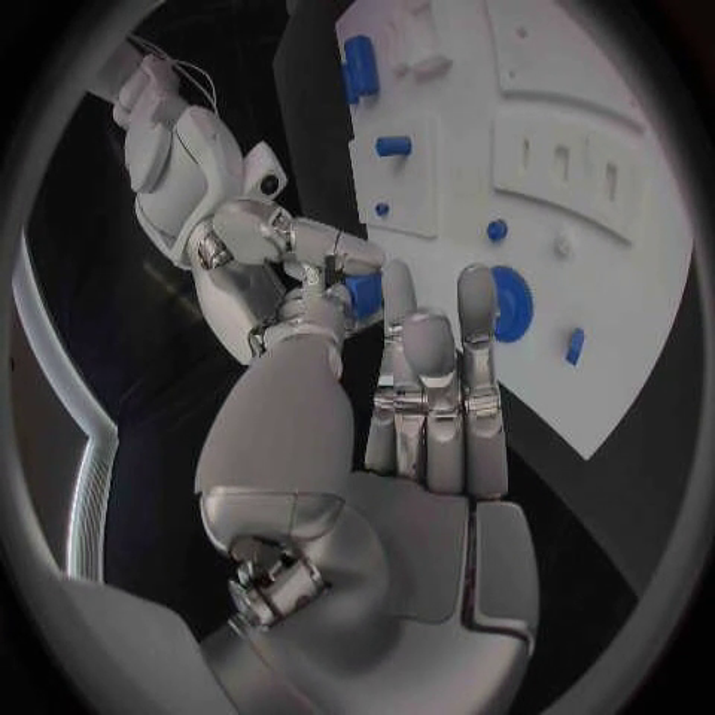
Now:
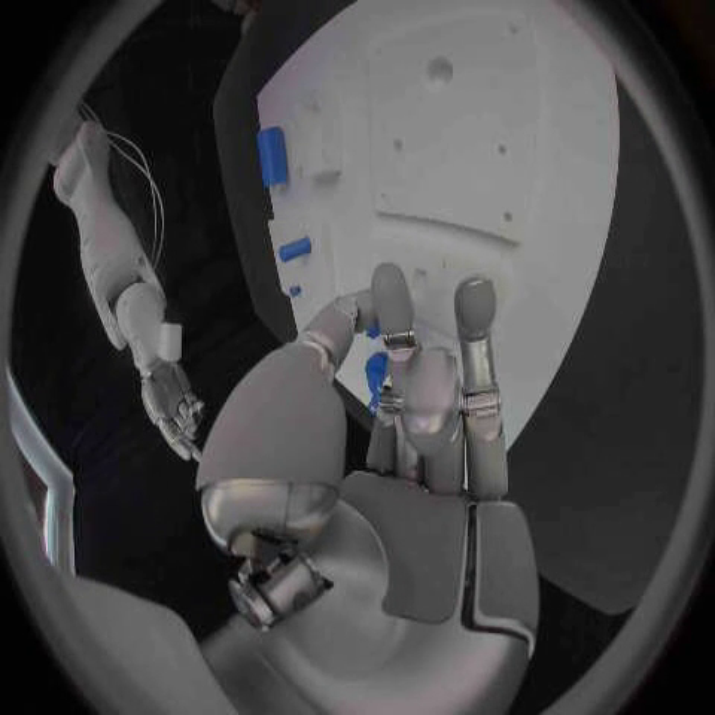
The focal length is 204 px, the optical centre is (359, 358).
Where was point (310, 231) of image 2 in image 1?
[410, 130]
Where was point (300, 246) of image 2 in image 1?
[399, 143]
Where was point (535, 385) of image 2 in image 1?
out of view
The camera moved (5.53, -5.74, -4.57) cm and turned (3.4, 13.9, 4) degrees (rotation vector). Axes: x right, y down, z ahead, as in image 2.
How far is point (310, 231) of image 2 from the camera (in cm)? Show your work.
In image 1: (410, 130)
Lens distortion: too large to triangulate
Estimated depth: about 21.0 cm
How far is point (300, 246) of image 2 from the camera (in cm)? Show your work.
In image 1: (399, 143)
Lens distortion: too large to triangulate
Estimated depth: about 20.8 cm
